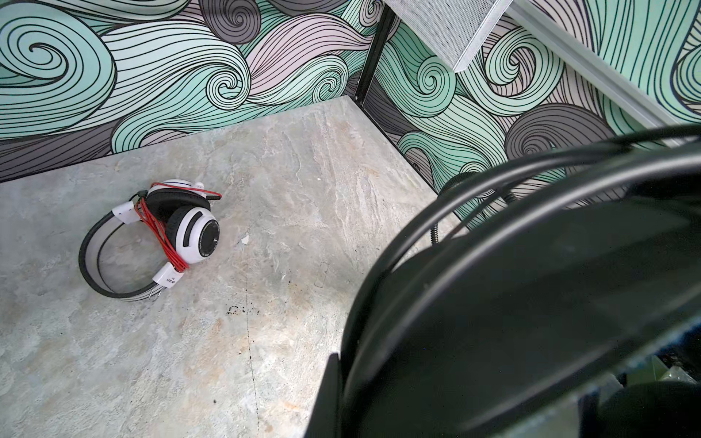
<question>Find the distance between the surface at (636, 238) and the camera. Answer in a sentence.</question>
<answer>The surface at (636, 238) sits 5.8 centimeters from the camera.</answer>
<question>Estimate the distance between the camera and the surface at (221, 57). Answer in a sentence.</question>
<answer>As far as I can tell, the surface at (221, 57) is 55.9 centimeters from the camera.</answer>
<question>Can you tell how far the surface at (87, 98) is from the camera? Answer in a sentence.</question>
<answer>The surface at (87, 98) is at a depth of 46.4 centimeters.</answer>
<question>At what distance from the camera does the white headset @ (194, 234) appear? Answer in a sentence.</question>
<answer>Relative to the camera, the white headset @ (194, 234) sits at a depth of 42.1 centimeters.</answer>
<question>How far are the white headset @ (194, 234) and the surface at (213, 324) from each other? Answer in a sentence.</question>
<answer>Measured in 3D, the distance from the white headset @ (194, 234) to the surface at (213, 324) is 15.6 centimeters.</answer>
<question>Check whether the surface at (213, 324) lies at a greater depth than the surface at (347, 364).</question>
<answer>yes</answer>
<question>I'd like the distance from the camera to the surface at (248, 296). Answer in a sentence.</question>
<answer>Along the camera's viewing axis, the surface at (248, 296) is 48.2 centimeters out.</answer>
